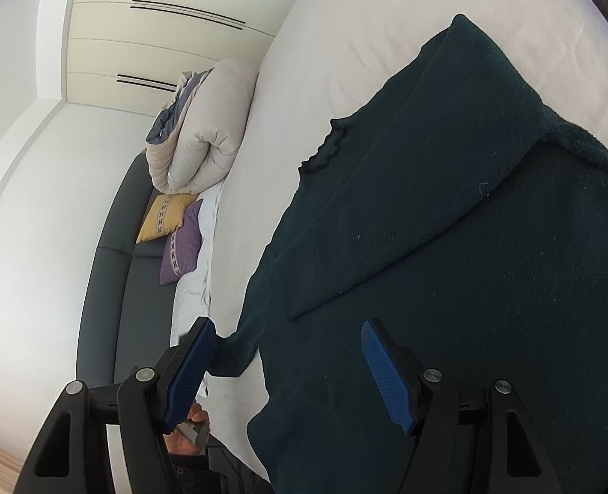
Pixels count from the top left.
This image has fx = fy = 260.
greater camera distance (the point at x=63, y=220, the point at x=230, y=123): The point at x=63, y=220.
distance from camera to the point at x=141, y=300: 2.0 meters.
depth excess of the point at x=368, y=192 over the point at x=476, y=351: 0.2 meters.
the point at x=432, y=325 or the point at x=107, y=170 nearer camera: The point at x=432, y=325.
